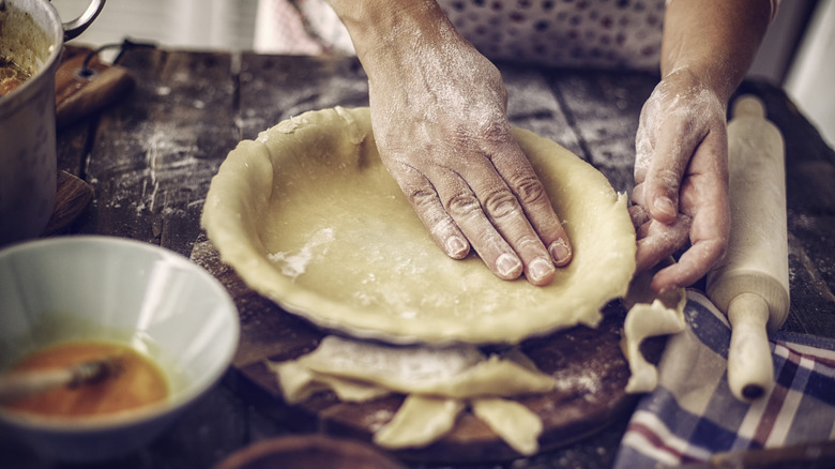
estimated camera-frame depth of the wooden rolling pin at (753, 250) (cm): 57
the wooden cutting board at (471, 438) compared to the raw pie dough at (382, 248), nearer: wooden cutting board
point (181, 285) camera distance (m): 0.47
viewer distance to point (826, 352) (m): 0.56
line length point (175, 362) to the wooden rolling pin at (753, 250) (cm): 37
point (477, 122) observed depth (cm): 60
